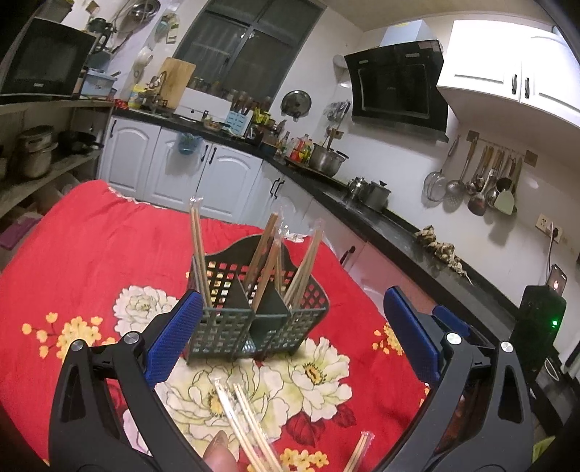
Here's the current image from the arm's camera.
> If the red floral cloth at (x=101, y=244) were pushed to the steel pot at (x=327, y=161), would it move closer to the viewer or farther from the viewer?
Farther
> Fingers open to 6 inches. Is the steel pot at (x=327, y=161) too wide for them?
Yes
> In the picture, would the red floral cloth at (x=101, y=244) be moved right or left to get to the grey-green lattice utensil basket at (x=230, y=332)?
Right
